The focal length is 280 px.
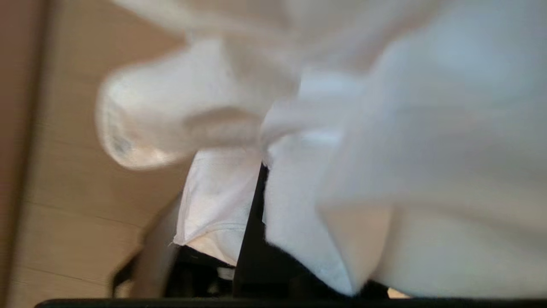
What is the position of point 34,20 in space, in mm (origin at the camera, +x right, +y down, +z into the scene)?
(-660, -371, 754)

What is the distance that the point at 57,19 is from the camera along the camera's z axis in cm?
81.2

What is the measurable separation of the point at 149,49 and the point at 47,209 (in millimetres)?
604

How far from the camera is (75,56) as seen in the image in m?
0.861

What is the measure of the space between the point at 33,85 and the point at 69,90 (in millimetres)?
95

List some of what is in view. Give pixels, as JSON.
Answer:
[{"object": "duvet", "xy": [406, 128]}]

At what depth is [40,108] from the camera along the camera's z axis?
2.647 feet

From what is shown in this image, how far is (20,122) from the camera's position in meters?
0.761

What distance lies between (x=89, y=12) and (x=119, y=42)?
0.144 metres

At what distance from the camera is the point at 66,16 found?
0.834 metres

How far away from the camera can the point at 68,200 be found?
0.870 m

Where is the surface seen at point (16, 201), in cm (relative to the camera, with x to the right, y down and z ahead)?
(-74.5, 13.2, 78.9)

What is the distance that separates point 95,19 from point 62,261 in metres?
0.774

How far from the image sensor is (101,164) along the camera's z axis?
0.855 metres

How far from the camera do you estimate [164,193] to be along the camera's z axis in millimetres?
829
